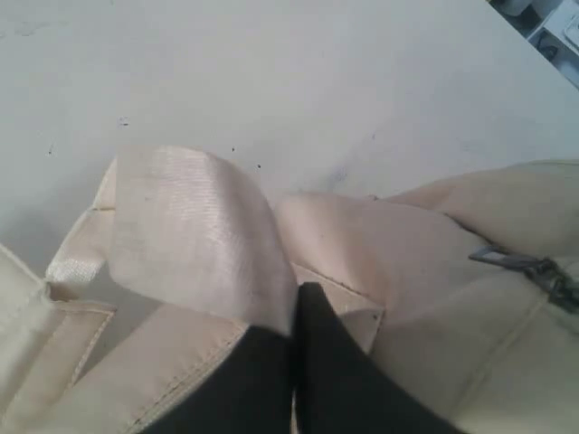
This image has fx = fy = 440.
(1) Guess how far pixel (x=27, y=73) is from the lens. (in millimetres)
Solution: 333 millimetres
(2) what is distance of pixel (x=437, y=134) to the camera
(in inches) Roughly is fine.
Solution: 18 inches
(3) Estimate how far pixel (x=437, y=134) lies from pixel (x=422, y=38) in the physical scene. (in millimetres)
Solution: 140 millimetres
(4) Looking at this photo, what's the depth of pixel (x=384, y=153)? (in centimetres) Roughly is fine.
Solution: 42 centimetres
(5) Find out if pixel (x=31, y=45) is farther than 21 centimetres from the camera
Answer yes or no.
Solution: yes
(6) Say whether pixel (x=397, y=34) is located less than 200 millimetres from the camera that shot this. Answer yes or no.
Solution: no
